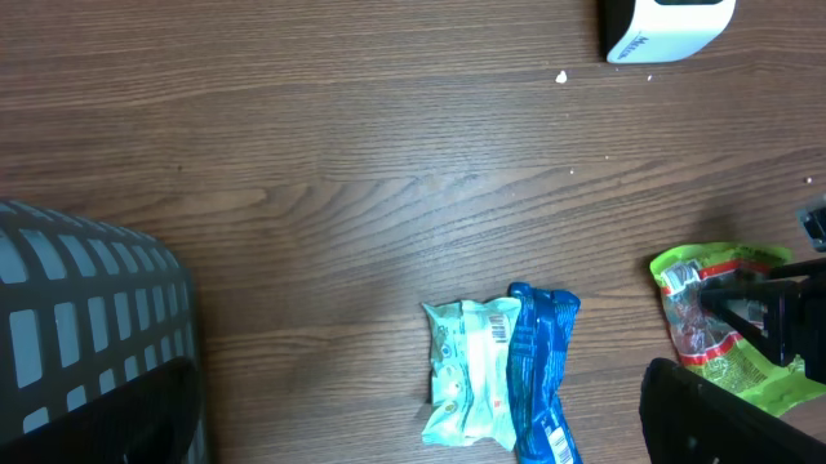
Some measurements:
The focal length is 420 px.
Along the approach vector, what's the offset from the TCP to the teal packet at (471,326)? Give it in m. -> 0.212
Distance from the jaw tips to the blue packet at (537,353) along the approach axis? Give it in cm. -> 20.3
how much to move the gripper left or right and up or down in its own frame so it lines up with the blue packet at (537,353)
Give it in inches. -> right 4.1, down 6.9
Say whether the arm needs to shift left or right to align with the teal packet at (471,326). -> right
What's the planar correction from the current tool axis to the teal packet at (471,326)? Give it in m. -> right 0.048, down 0.154
